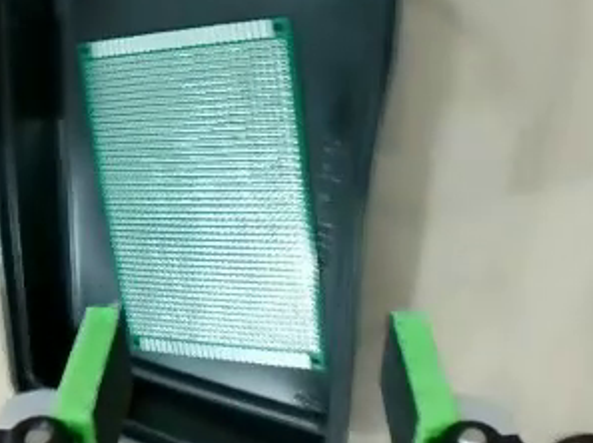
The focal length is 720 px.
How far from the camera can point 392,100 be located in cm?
20.8

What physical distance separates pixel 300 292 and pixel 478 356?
0.06 m

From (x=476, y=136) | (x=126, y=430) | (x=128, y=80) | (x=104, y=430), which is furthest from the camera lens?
(x=126, y=430)

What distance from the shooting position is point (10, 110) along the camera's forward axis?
0.751ft

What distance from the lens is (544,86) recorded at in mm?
191

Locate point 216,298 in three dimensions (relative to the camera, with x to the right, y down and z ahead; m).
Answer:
(-0.028, 0.028, 0.254)

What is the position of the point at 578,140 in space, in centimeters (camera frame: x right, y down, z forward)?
(8.1, -2.2, 19.3)

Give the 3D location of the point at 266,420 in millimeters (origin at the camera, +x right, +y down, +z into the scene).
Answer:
(-10, 74, 258)

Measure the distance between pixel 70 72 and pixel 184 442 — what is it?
5.51 inches

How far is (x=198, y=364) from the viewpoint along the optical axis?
267mm

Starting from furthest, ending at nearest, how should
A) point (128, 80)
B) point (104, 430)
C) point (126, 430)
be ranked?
1. point (126, 430)
2. point (128, 80)
3. point (104, 430)

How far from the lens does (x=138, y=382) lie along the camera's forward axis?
275 mm

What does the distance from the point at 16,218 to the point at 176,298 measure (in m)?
0.07

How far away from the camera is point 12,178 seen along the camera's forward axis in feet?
0.78

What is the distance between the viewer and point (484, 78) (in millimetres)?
197

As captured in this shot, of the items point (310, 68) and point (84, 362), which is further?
point (310, 68)

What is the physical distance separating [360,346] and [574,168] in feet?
0.30

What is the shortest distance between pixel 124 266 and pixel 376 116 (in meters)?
0.13

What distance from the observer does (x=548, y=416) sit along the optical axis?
225mm

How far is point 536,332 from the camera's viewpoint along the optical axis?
21.7 centimetres

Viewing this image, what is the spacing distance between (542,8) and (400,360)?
110 mm

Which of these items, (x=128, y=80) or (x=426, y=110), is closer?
(x=426, y=110)

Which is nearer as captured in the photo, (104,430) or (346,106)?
(104,430)
